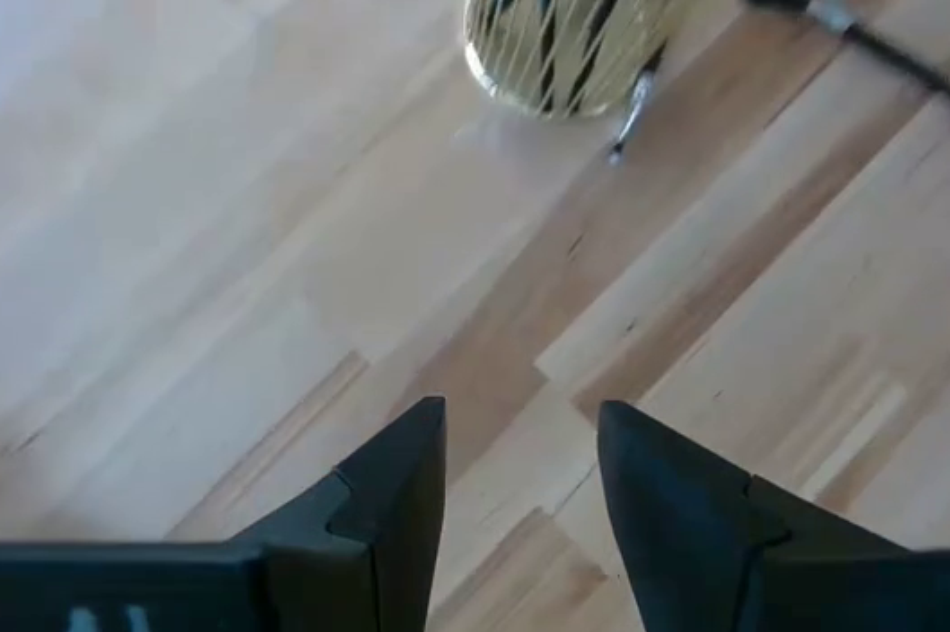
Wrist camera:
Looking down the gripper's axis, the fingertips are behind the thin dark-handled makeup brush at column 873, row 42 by 189 millimeters.
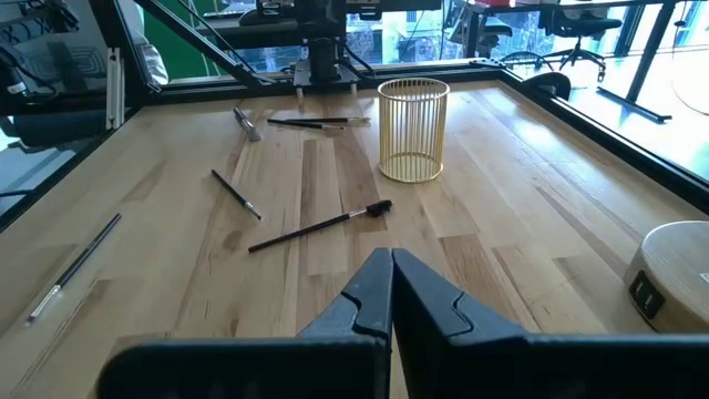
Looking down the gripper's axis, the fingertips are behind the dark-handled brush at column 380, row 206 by 253 millimeters.
